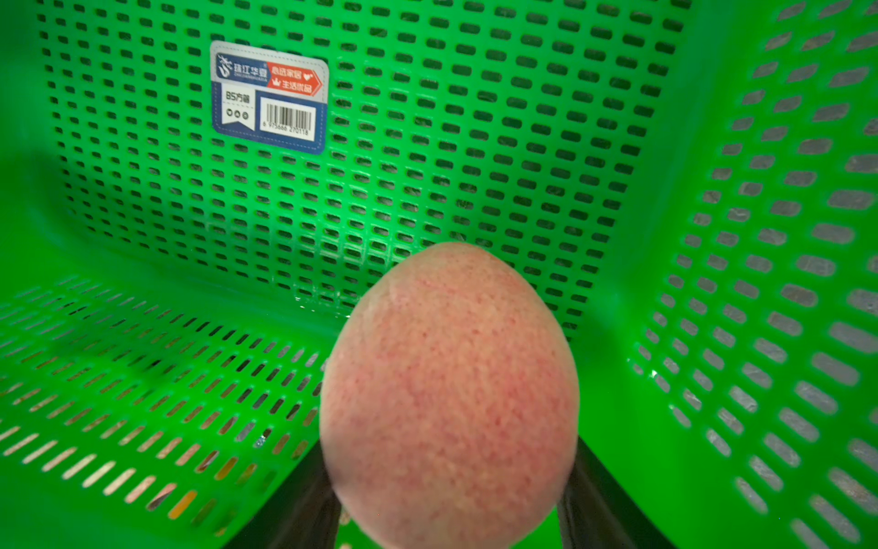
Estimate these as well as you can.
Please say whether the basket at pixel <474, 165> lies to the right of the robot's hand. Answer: Yes.
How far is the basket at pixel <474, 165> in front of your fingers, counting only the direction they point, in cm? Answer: That'd be 6.9 centimetres.
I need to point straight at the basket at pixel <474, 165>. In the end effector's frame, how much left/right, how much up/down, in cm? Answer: Move the gripper 1.1 centimetres to the right and 6.6 centimetres up.
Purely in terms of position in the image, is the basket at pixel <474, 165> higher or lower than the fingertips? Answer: In the image, the basket at pixel <474, 165> appears higher than the fingertips.
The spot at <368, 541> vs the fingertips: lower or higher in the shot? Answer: The spot at <368, 541> is lower in the shot.
